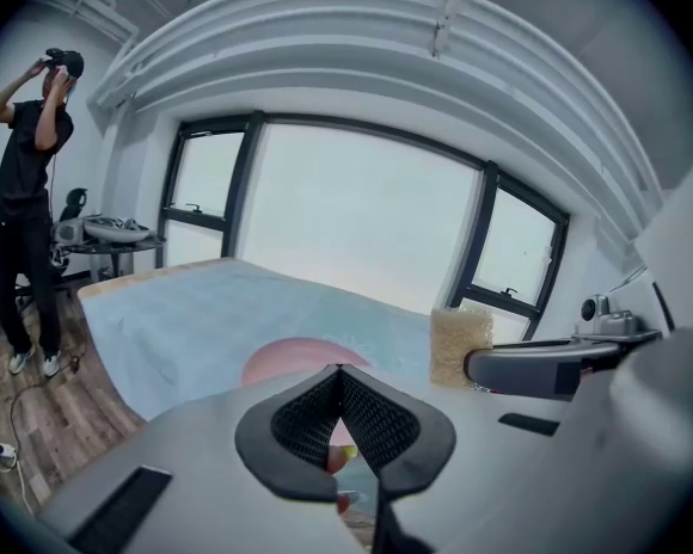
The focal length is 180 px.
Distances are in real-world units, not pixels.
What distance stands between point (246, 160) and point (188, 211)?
0.746m

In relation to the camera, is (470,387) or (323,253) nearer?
(470,387)

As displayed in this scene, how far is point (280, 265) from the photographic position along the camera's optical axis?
126.4 cm

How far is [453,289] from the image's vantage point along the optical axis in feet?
3.662

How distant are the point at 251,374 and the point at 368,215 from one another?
1091mm

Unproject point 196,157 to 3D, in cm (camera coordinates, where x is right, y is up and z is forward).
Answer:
(-131.8, 106.6, 111.6)

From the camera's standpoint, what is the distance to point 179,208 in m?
1.227

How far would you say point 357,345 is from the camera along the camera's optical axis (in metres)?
0.474

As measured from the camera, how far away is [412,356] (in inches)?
18.92

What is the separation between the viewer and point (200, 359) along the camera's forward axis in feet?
0.852

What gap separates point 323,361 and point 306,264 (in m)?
0.951

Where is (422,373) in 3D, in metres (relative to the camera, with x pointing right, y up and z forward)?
(0.195, -0.246, 0.413)

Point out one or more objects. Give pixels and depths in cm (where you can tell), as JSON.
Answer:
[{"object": "sponge", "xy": [459, 344], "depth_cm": 12.0}, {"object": "person", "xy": [23, 208]}]

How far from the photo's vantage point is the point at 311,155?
1.088 meters

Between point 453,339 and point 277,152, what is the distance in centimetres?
148.4

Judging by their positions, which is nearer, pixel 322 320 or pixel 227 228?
pixel 322 320

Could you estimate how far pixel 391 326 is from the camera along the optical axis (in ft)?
2.126
